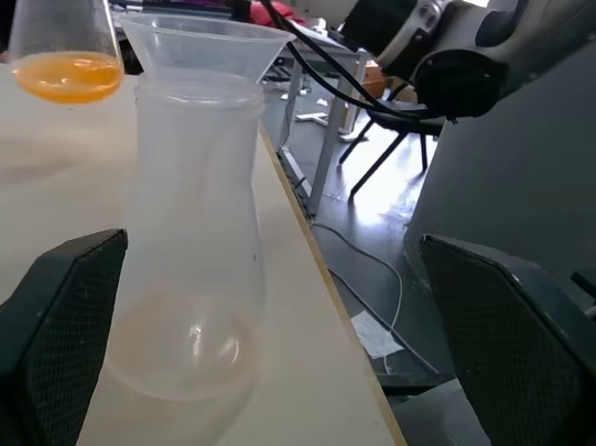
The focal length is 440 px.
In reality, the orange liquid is 3.6 cm wide.
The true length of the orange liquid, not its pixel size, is 7.2 cm.
